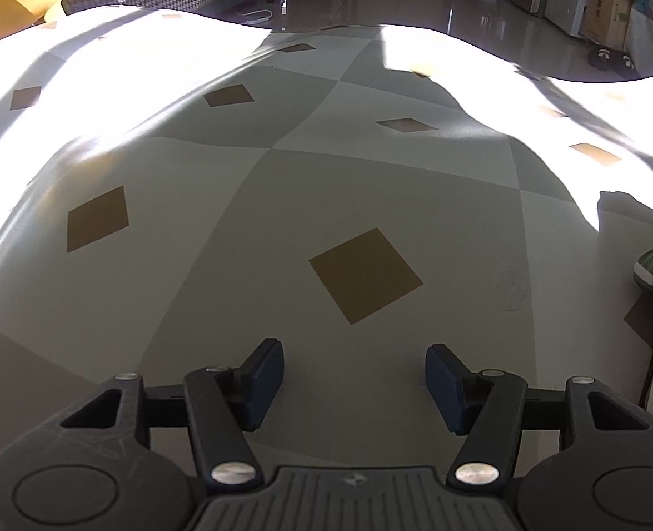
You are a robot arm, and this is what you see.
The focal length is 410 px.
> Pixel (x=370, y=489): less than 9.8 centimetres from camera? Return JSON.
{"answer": true}
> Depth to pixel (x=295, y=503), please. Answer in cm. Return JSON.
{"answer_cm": 5.2}
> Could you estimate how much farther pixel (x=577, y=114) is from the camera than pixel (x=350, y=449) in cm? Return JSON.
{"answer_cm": 31.6}
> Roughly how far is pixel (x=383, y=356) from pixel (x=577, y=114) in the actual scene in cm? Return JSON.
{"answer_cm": 49.1}
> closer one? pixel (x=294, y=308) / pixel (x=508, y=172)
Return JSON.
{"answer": "pixel (x=294, y=308)"}
